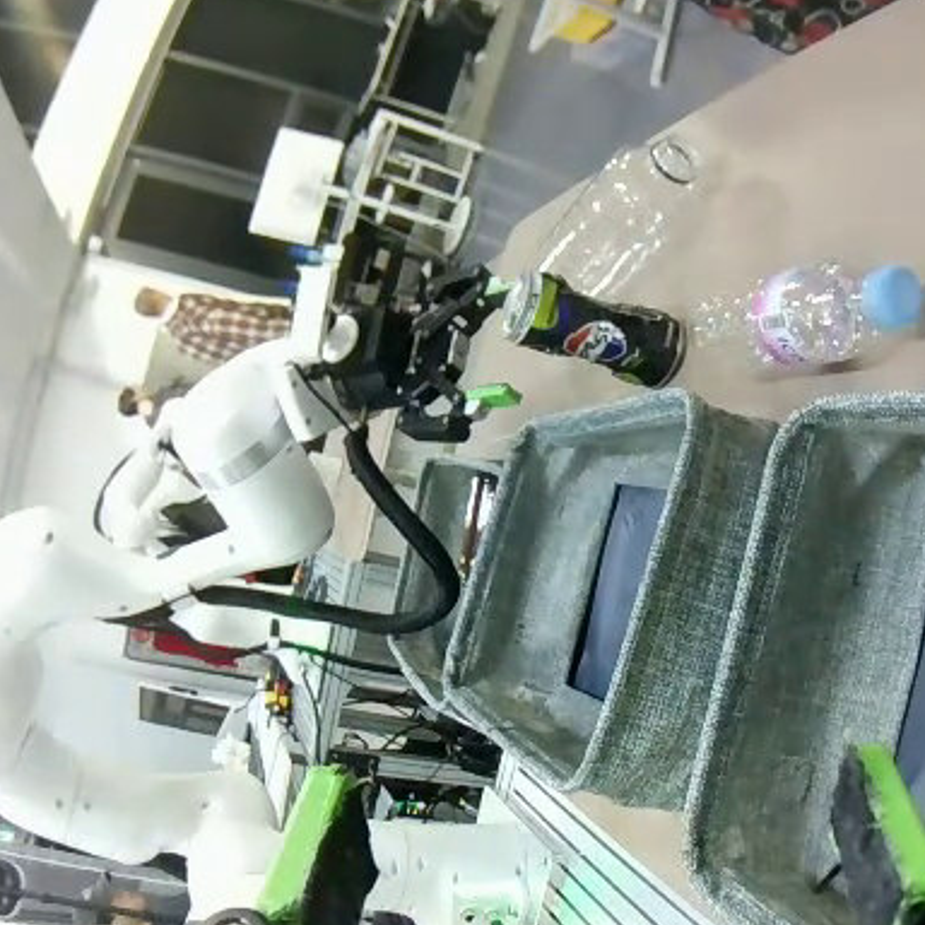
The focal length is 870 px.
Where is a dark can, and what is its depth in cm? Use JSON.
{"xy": [634, 343], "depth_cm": 64.0}
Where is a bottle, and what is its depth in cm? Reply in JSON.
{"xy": [817, 314], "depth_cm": 43.5}
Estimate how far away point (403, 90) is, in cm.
506.6
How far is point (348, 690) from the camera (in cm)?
235.6
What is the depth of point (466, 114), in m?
4.850
